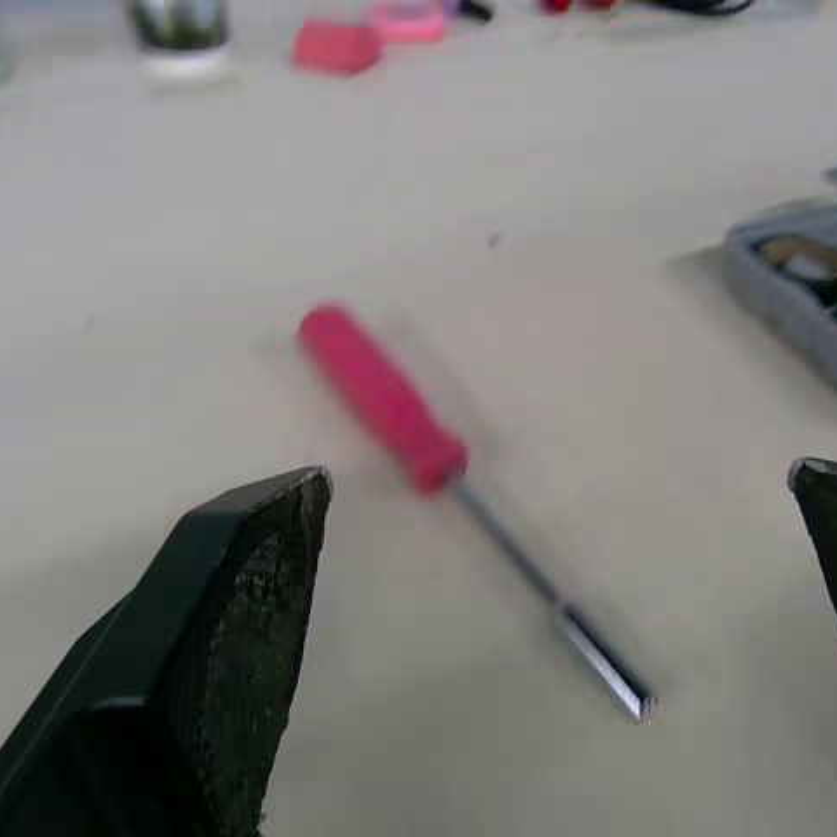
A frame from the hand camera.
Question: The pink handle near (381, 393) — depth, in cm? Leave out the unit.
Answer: 22.3

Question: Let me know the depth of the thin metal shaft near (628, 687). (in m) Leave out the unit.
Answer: 0.163

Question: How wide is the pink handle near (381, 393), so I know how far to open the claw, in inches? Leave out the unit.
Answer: 0.8

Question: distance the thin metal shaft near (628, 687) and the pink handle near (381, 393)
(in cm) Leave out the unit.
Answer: 11.7

